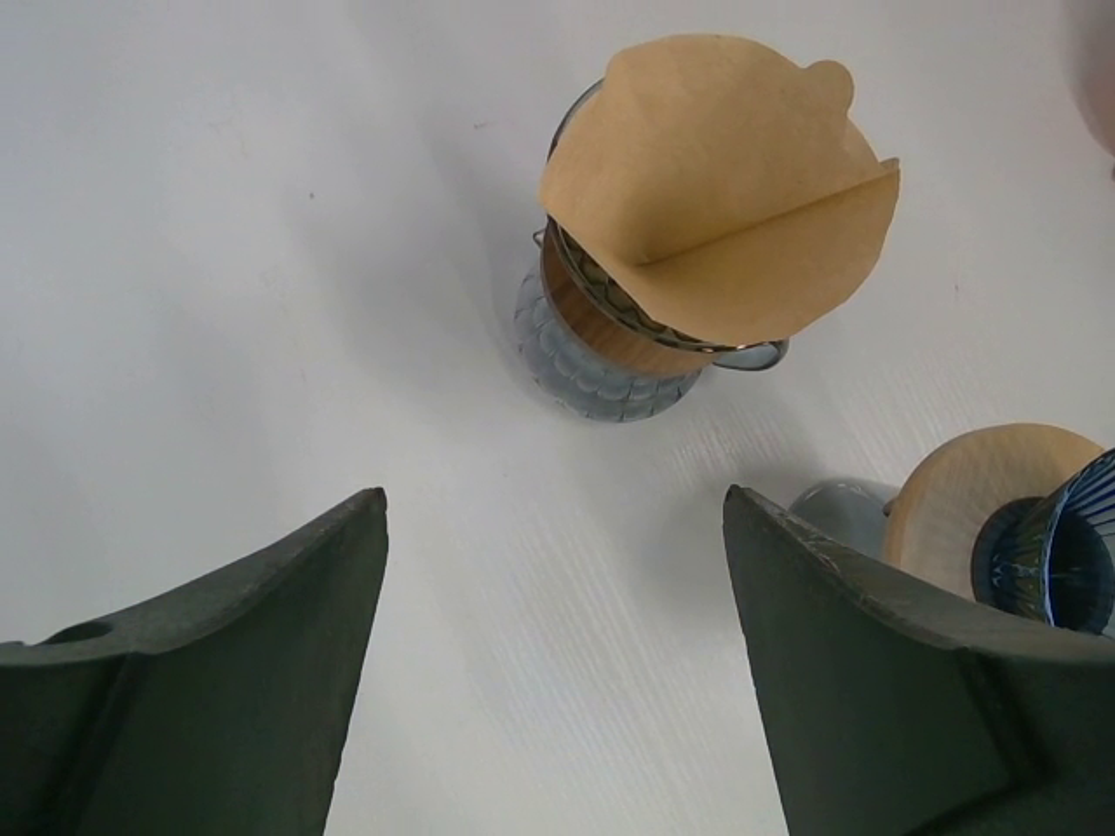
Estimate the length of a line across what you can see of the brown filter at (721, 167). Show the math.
Actual span: about 10.6 cm
Edge pixels: (613, 58), (848, 294)
Apparent span = sqrt((848 - 613)^2 + (294 - 58)^2) = 333 px
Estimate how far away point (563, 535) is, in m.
0.374
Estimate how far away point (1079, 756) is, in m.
0.053
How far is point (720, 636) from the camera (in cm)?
37.9
